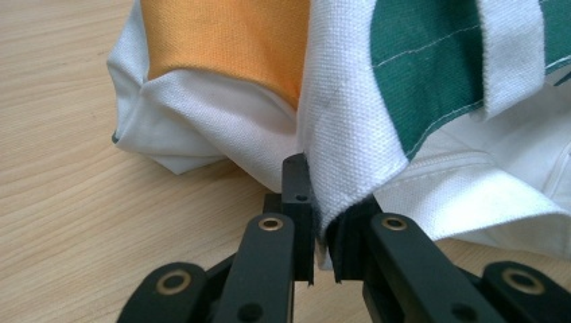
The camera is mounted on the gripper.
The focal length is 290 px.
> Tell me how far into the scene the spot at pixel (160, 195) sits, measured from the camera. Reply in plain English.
The camera is 0.199 m from the spot at pixel (160, 195).
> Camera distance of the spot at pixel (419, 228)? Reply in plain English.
The spot at pixel (419, 228) sits about 0.068 m away.
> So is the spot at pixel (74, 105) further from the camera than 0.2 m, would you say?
yes
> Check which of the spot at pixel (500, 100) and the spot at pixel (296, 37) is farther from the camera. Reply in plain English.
the spot at pixel (296, 37)
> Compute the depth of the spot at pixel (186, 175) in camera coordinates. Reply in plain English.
It's 0.210 m away.
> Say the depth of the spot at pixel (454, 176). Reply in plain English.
It's about 0.103 m away.
